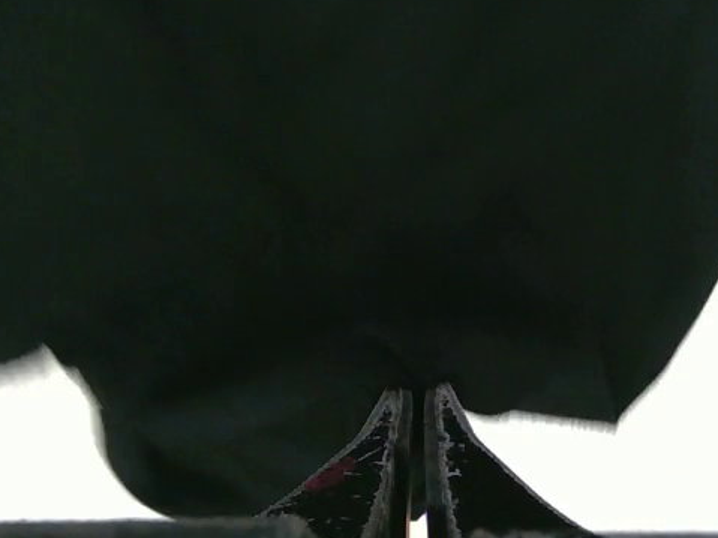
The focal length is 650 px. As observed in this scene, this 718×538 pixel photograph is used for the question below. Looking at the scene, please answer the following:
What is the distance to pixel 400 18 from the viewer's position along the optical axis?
8.44 inches

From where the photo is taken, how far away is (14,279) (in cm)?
24.4

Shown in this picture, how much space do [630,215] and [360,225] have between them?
95 millimetres

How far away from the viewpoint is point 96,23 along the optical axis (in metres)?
0.222

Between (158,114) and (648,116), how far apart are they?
6.53 inches

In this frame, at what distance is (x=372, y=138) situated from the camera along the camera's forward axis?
22.2 cm

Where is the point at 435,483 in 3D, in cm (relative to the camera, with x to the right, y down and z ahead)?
(1.1, 3.0, 8.8)

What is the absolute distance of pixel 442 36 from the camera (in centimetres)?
21.4

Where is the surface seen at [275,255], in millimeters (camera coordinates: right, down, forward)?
(-29, -5, 237)

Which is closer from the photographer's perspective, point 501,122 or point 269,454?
point 501,122

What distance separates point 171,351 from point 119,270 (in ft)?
0.112

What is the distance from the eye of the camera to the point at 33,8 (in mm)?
224

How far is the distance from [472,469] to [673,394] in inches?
6.95

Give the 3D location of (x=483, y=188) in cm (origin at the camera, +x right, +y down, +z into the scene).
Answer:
(4.3, -2.8, 22.2)

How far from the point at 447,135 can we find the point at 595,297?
0.258 ft

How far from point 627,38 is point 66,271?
8.35 inches

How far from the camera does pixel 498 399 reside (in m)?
0.233

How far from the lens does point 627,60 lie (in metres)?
0.210

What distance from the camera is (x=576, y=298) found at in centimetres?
22.8

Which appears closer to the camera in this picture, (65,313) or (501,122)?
(501,122)
